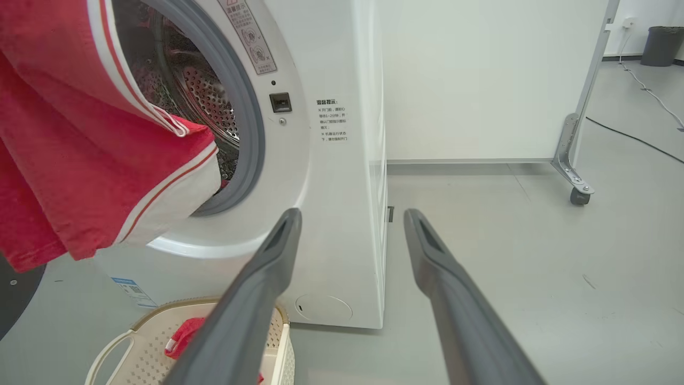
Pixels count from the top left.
- camera-to-surface at x=193, y=228 distance: 424mm
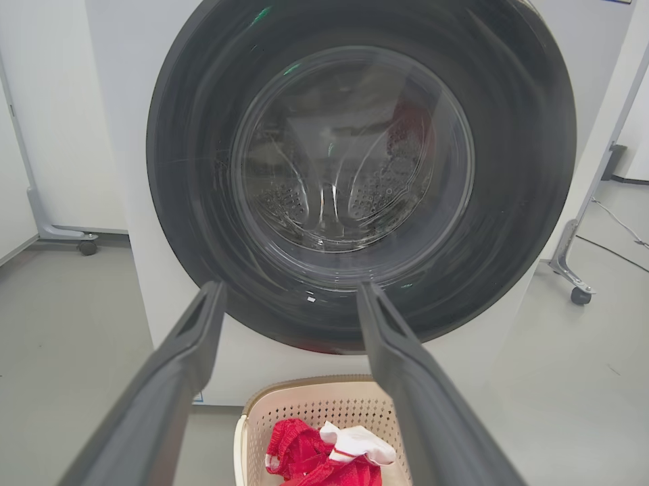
- camera-to-basket at pixel x=310, y=405 distance: 523mm
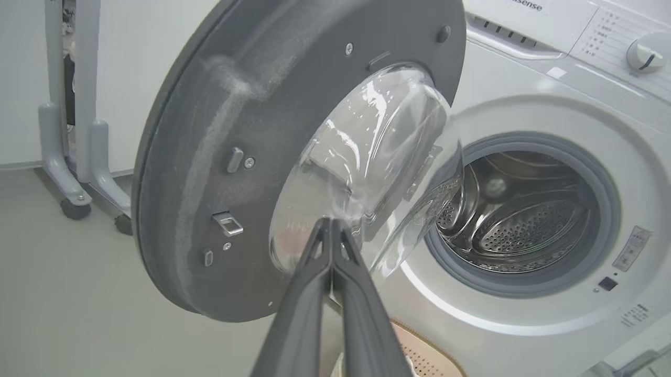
- camera-to-surface at x=97, y=106 distance: 496mm
